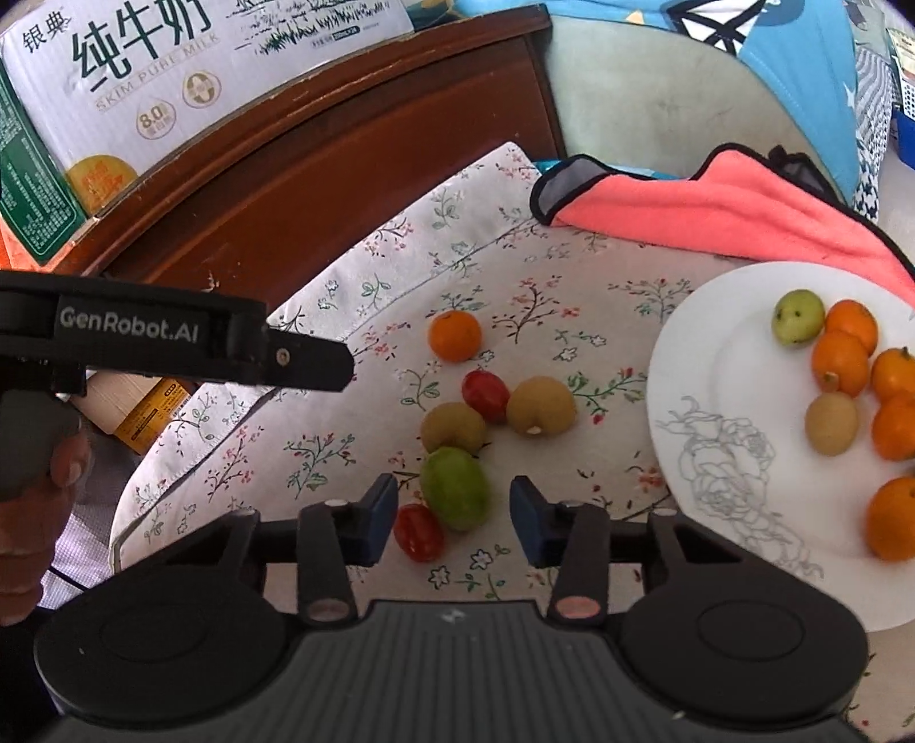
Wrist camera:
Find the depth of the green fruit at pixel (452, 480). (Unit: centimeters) 16.5 centimeters
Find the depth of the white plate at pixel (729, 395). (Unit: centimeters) 16.2 centimeters
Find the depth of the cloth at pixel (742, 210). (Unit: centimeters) 21.2 centimeters
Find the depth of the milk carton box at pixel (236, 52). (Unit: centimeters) 21.9 centimeters
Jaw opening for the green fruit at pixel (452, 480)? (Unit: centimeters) 2.6 centimeters
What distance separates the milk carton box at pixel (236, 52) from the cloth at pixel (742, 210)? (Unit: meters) 0.380 meters
